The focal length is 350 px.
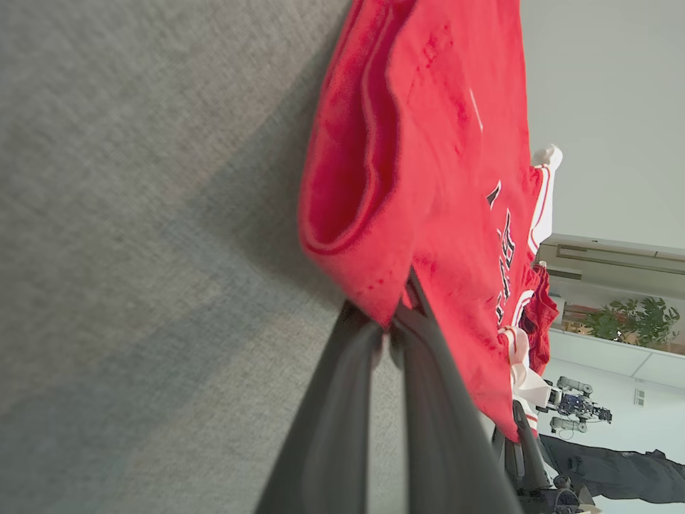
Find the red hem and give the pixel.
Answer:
(432, 143)

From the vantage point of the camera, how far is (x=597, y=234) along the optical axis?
0.805m

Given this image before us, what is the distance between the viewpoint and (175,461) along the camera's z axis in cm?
10.2

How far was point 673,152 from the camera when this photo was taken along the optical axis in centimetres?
59.4

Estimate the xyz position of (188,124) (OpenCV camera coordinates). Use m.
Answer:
(-0.031, -0.027, 0.073)

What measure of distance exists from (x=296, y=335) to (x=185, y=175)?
0.203 feet

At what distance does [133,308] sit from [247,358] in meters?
0.037

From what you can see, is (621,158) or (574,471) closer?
(621,158)

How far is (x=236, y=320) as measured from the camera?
9.8cm

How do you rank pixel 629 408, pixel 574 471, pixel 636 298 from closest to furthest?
pixel 574 471, pixel 629 408, pixel 636 298

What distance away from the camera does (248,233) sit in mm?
91

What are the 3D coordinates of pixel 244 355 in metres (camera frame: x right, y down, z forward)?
(-0.028, 0.028, 0.104)

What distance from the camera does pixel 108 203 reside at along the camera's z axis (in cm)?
6.8

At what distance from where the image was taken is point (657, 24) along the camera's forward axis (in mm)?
471

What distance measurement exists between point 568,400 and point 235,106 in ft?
10.203

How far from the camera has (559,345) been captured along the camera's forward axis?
112.15 inches

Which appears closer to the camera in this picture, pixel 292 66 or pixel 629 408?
pixel 292 66

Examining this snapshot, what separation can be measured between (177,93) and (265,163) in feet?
0.081
